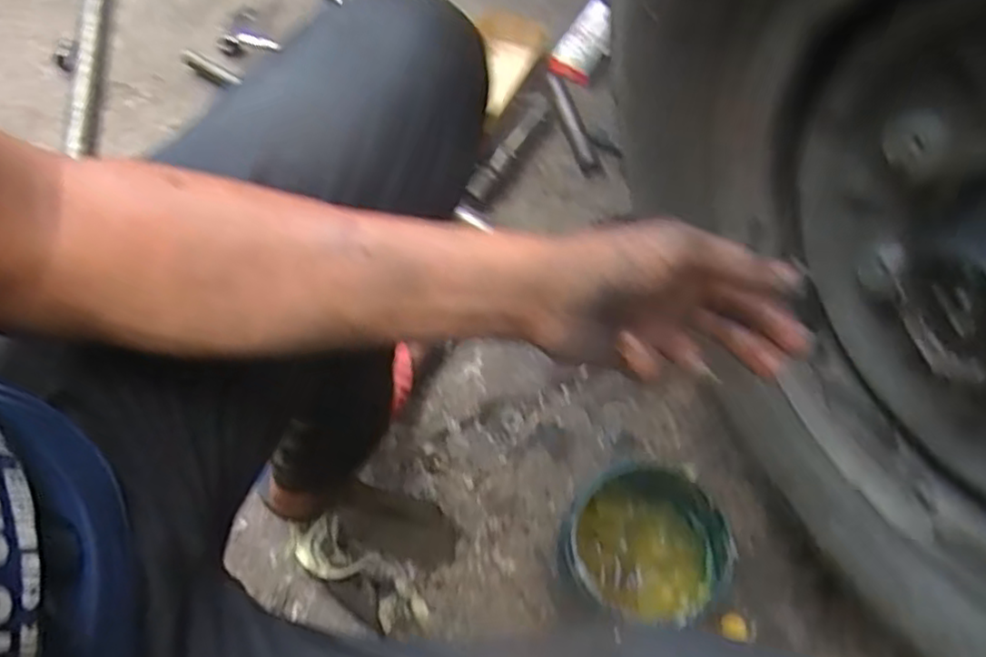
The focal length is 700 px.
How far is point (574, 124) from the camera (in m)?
0.945
